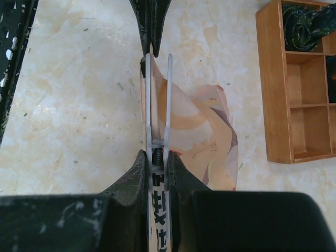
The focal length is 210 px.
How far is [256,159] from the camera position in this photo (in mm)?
347

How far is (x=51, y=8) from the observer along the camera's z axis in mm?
262

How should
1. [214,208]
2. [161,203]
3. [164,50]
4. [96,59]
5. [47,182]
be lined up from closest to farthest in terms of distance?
[214,208]
[161,203]
[47,182]
[96,59]
[164,50]

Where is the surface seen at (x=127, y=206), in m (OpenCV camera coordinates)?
(-0.008, 0.016, 0.042)

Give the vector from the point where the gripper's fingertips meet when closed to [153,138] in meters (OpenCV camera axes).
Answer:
(-0.007, -0.013, -0.006)

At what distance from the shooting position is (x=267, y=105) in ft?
1.129

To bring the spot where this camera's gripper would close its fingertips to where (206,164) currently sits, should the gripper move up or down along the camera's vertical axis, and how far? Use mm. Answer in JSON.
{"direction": "down", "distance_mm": 21}

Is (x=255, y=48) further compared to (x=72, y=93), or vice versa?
(x=255, y=48)

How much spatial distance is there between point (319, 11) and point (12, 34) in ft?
1.399

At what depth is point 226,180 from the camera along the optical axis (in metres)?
0.253

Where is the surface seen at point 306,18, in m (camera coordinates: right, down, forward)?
(0.209, -0.164, 0.308)

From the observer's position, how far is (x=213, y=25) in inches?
13.06

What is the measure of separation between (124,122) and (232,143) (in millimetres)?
145

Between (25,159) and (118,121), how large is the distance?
0.394ft

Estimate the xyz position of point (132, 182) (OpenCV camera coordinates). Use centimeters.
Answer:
(-1.5, 2.4, 8.9)

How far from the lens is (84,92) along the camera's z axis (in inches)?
10.63

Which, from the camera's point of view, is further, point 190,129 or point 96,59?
point 96,59

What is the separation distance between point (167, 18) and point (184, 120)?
0.650ft

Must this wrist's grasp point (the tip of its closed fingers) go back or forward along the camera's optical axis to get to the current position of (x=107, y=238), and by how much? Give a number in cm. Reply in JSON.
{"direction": "back", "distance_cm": 10.9}

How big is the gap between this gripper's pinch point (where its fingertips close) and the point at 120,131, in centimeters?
14.7

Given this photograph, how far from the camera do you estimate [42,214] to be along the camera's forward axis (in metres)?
0.031

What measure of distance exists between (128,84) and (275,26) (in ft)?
0.804

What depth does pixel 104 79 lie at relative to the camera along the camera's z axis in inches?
10.96

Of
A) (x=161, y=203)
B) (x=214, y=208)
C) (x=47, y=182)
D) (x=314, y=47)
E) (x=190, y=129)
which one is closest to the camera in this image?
(x=214, y=208)

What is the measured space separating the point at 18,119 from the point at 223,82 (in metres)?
0.292

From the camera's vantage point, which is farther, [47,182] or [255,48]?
[255,48]

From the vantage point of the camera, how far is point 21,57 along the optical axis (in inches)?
9.83
